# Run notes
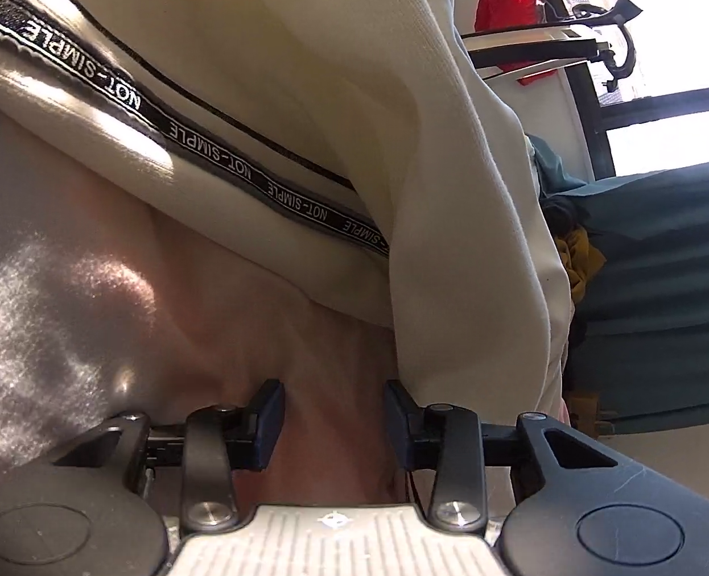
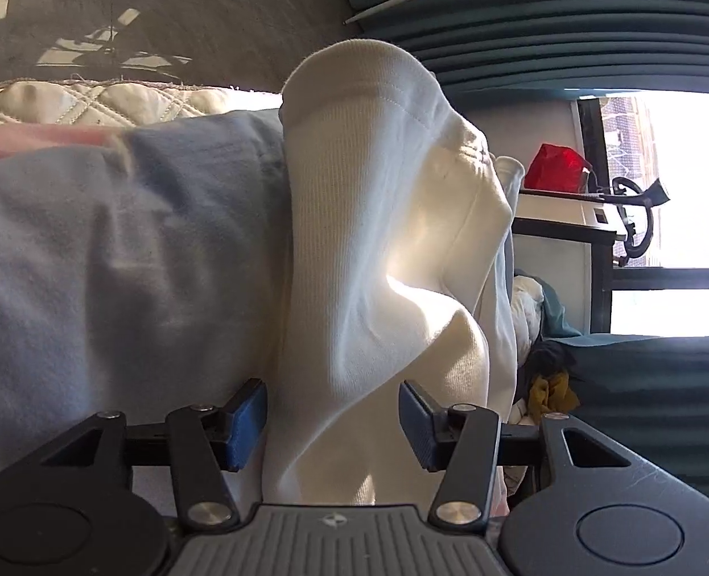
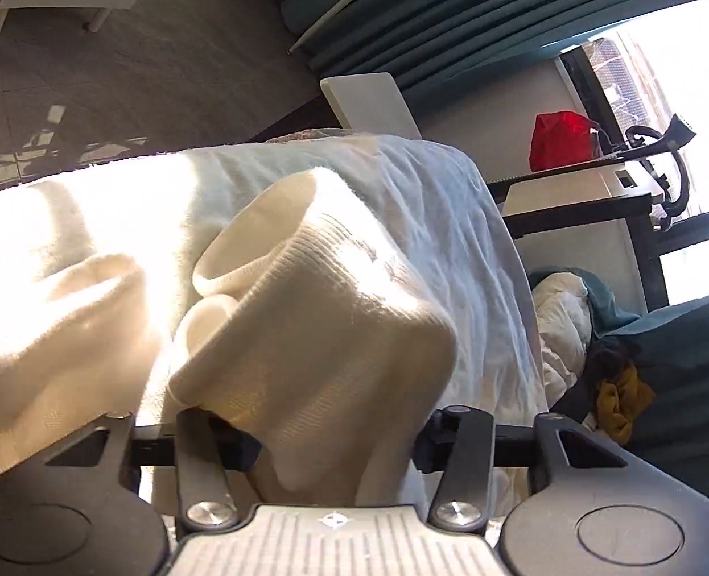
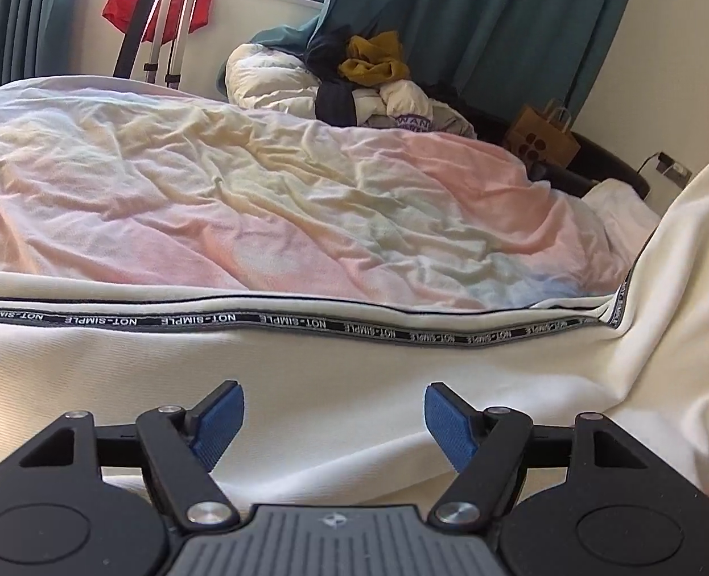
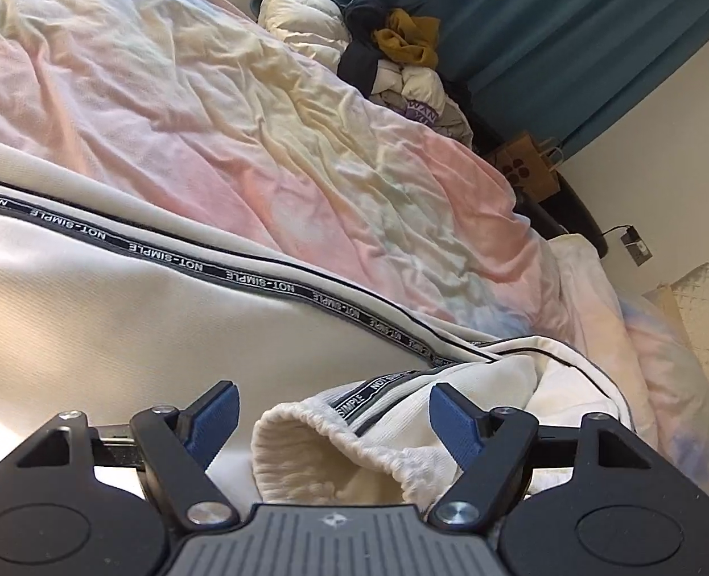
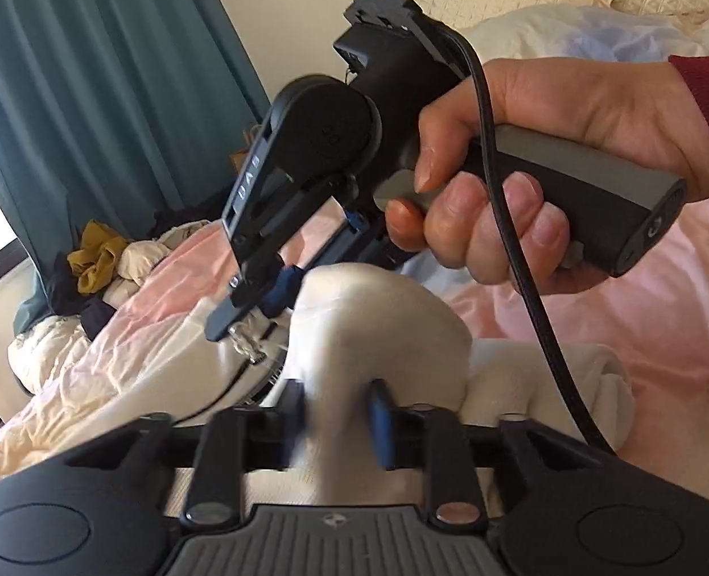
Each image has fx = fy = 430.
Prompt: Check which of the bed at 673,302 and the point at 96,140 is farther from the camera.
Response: the point at 96,140

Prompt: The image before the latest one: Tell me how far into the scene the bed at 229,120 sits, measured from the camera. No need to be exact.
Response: about 0.4 m

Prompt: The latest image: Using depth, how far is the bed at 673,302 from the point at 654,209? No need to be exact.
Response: about 0.2 m

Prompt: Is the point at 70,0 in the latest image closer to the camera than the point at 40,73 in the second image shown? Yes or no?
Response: no

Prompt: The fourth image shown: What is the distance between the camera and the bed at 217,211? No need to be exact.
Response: about 0.4 m

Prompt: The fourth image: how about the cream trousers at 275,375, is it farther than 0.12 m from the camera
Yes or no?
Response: yes

